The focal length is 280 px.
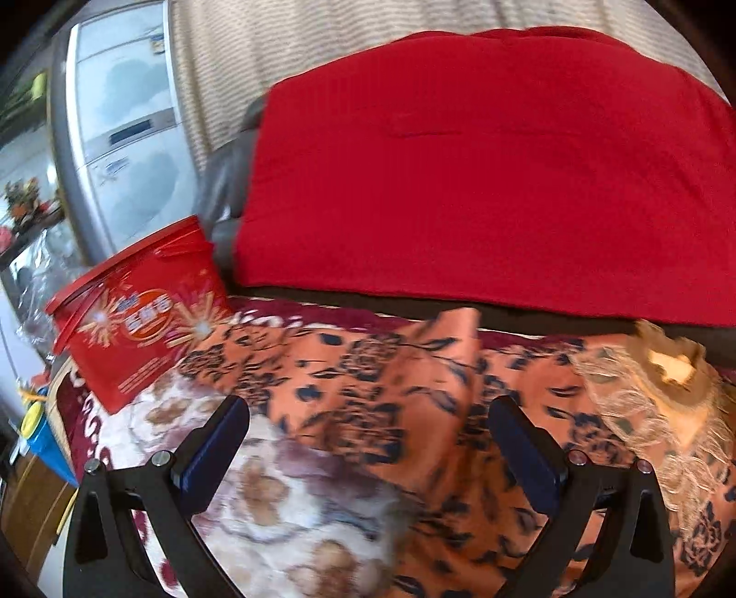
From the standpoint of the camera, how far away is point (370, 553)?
0.142 metres

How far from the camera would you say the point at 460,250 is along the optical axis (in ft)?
1.108

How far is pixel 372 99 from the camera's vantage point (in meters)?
0.390

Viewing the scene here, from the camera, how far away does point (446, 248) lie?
1.135 ft

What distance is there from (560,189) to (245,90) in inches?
38.71

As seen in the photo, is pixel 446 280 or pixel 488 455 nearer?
pixel 488 455

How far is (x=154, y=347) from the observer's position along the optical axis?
33.7cm

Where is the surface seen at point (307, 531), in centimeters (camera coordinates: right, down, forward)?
(-4.2, 15.5, 15.6)

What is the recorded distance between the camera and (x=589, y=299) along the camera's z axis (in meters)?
0.261

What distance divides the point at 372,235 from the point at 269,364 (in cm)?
22.5

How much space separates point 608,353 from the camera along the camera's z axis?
8.11 inches

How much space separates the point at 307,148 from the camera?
45.4 centimetres

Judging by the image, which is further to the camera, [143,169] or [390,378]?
[143,169]

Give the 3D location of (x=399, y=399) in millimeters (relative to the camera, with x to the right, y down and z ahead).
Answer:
(24, 62, 198)

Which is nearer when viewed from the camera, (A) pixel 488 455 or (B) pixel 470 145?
(A) pixel 488 455

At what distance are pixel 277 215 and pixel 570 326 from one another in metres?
0.499

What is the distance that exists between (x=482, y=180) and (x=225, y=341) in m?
0.422
